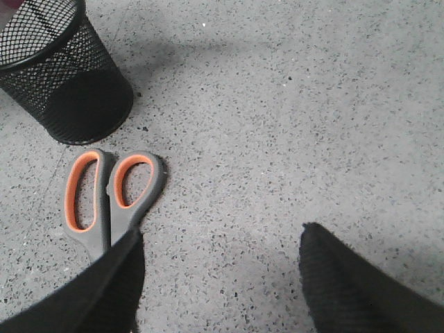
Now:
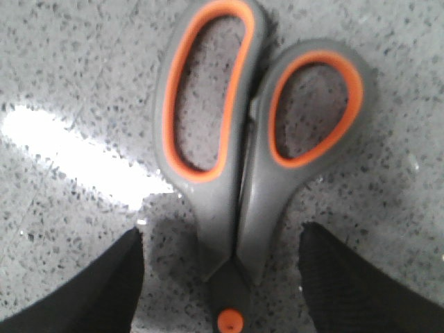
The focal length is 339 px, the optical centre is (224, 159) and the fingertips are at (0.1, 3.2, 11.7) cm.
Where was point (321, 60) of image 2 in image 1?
[138, 159]
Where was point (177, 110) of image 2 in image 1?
[77, 207]
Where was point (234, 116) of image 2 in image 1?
[97, 195]
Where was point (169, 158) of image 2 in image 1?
[70, 226]
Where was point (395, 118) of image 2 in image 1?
[182, 172]
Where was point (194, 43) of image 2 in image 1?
[81, 175]
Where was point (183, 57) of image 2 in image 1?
[74, 181]
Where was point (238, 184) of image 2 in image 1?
[109, 227]
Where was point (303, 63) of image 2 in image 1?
[129, 163]
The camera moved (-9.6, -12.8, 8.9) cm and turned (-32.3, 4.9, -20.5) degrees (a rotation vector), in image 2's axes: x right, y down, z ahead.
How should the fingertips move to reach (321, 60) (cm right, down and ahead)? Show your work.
Match in image 1: (138, 159)
Lens distortion: small
With the camera's turn undone = (138, 159) rotated by (32.3, -4.9, 20.5) degrees = (131, -102)
Shift in x = 131 - 321 = -190 px
Pixels from centre = 131 - 224 = -93 px
Depth = (focal length · move right - pixels from centre · move ahead) / shift = (339 · (-9.6) - (-93) · 8.9) / (-190) = (-3254.4 - (-827.7)) / (-190) = -2426.7 / (-190) = 12.8 cm
Right of the camera = (x - centre x) · depth / focal length = (321 - 224) · 12.8 / 339 = 3.7 cm
Down from the camera = (y - centre y) · depth / focal length = (60 - 159) · 12.8 / 339 = -3.7 cm
From the fingertips = (right, down, depth) - fingertips = (3.7, -3.7, 12.8) - (0.1, 3.2, 11.7) = (3.6, -6.9, 1.1) cm
Between the fingers? no
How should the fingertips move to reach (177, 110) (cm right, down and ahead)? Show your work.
Match in image 1: (77, 207)
Lens distortion: small
With the camera's turn undone = (77, 207) rotated by (32.3, -4.9, 20.5) degrees = (47, -67)
Shift in y = -67 - 110 = -177 px
Pixels from centre = -67 - 159 = -226 px
Depth = (focal length · move down - pixels from centre · move ahead) / shift = (339 · (-12.8) - (-226) · 8.9) / (-177) = (-4339.2 - (-2011.4)) / (-177) = -2327.8 / (-177) = 13.2 cm
Right of the camera = (x - centre x) · depth / focal length = (177 - 224) · 13.2 / 339 = -1.8 cm
Down from the camera = (y - centre y) · depth / focal length = (110 - 159) · 13.2 / 339 = -1.9 cm
From the fingertips = (right, down, depth) - fingertips = (-1.8, -1.9, 13.2) - (0.1, 3.2, 11.7) = (-1.9, -5.1, 1.5) cm
Between the fingers? no
